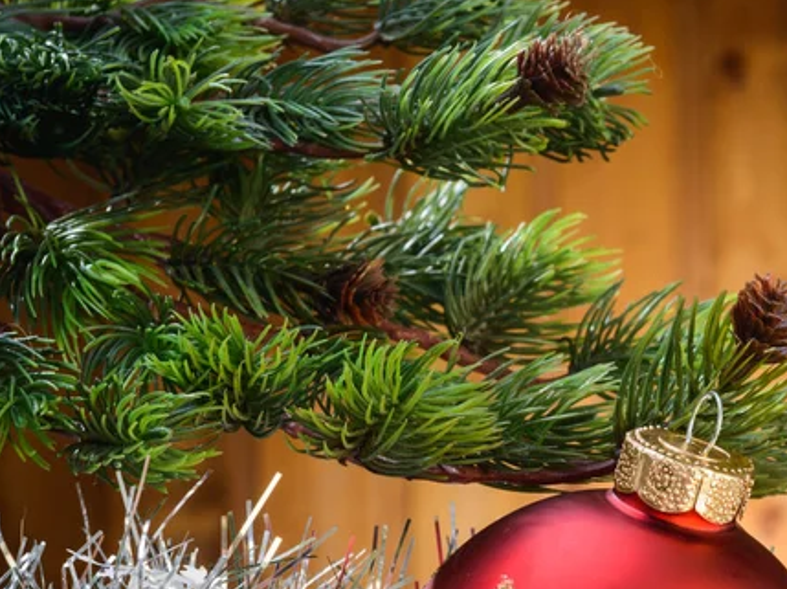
the gold ornament cap width estimate - 2.3 centimetres
est. distance the gold ornament cap seen at column 685, row 472 to the small brown pine cone seen at column 771, row 318 - 3.0 centimetres
the small brown pine cone seen at column 771, row 318 z-depth - 34.1 centimetres
